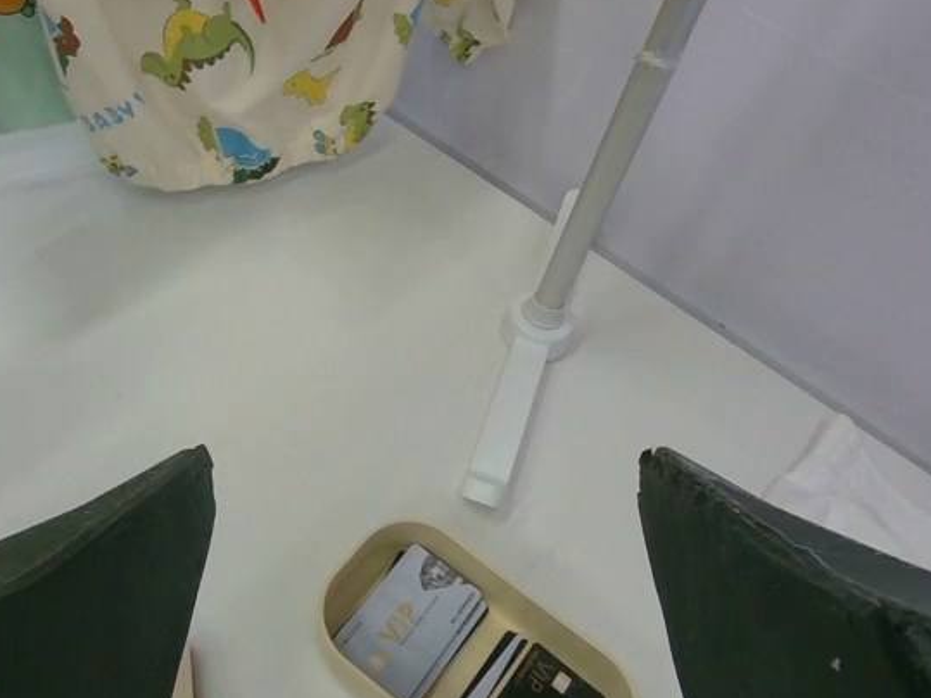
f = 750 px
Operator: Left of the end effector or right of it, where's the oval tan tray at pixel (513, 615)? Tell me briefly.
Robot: Right, as far as I can tell.
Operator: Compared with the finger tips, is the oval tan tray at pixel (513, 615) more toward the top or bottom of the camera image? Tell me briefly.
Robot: The oval tan tray at pixel (513, 615) is nearer the bottom of the camera image than the finger tips.
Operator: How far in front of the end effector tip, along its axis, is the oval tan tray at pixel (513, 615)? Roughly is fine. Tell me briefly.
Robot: 0.10 m from the fingertips.
